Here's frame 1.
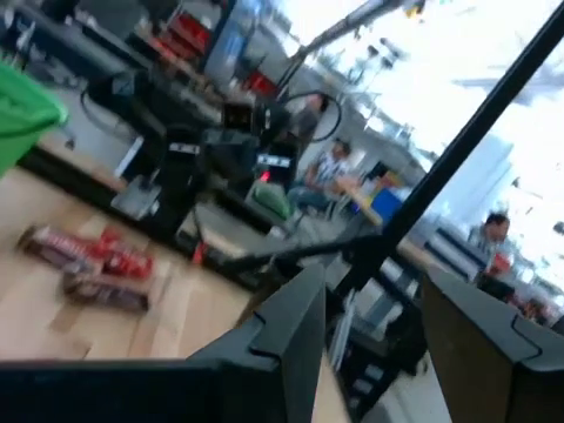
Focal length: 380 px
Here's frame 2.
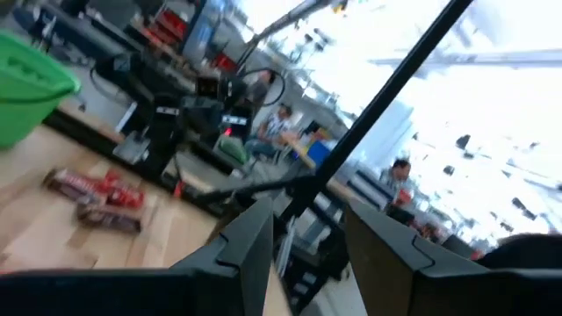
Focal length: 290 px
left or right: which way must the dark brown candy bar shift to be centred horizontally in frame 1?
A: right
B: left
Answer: A
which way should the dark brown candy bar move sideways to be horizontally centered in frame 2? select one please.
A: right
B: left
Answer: A
